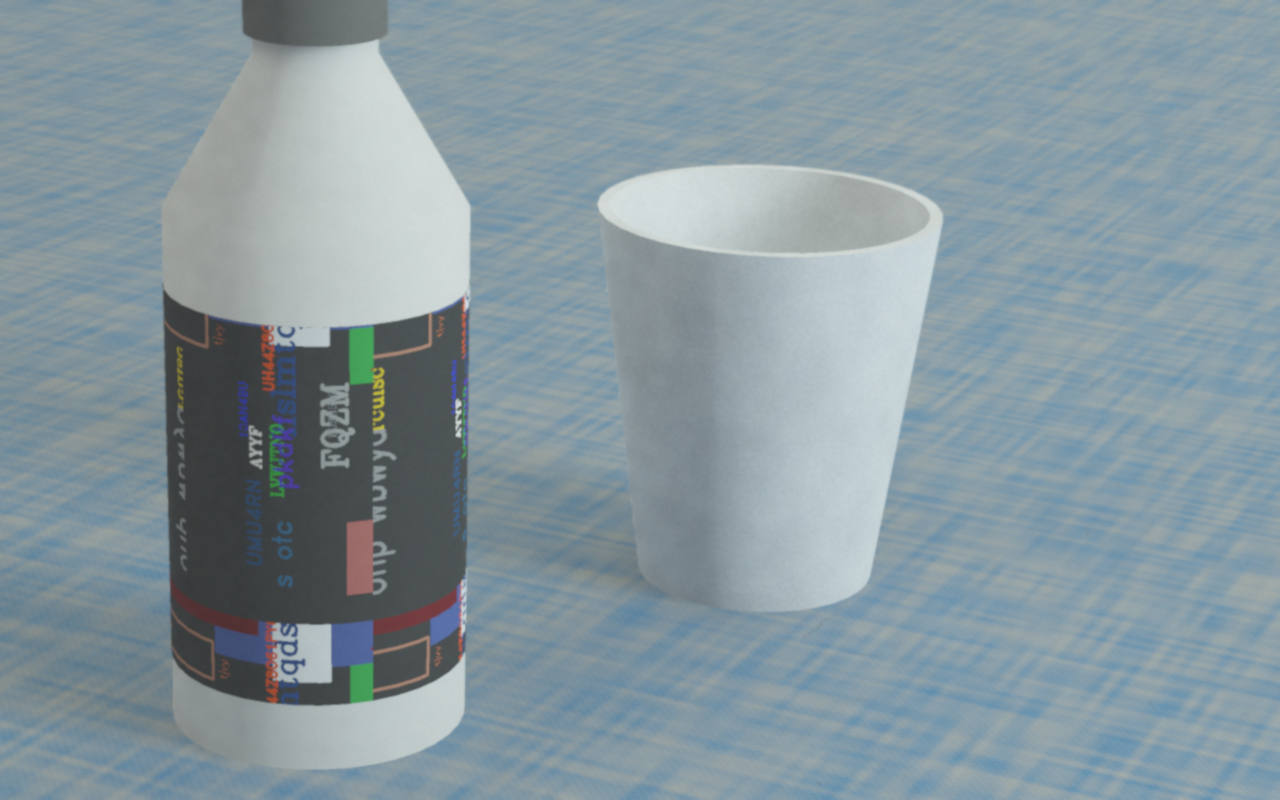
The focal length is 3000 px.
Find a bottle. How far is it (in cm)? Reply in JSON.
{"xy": [316, 407], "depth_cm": 61.3}
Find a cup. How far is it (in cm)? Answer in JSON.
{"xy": [763, 372], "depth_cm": 70.0}
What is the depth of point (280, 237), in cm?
60.3
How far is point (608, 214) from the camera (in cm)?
71.7
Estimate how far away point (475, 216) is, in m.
1.060
